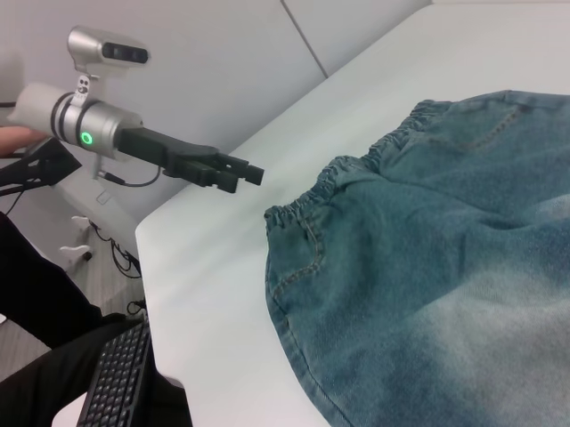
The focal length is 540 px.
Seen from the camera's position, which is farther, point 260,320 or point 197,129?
point 197,129

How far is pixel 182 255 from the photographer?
69.7cm

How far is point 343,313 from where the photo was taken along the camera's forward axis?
1.397 ft

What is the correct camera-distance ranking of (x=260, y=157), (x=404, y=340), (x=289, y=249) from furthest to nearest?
(x=260, y=157) → (x=289, y=249) → (x=404, y=340)

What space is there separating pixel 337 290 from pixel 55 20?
567 millimetres

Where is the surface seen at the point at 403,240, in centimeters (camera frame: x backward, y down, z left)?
(-44.1, 2.1, -9.2)

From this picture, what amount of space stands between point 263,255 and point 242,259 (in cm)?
3.2

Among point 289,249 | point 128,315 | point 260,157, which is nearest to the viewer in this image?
point 289,249

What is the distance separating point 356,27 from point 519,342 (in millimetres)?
694

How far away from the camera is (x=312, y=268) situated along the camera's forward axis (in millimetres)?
499

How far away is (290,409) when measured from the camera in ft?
1.27

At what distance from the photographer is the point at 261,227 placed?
62.8 cm

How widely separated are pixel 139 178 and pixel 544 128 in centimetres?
63.6

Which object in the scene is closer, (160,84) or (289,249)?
(289,249)

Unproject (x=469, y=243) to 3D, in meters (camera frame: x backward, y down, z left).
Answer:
(-0.374, 0.020, -0.123)

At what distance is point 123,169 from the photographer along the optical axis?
88.0cm

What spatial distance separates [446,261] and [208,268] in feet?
1.03

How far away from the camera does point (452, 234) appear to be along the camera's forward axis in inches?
15.38

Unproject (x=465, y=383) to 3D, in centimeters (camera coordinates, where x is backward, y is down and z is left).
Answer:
(-31.6, 9.8, -10.1)

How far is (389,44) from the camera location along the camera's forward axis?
0.86m

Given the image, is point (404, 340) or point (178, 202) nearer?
point (404, 340)

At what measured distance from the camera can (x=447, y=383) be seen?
322 millimetres

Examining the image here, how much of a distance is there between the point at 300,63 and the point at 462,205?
0.54m
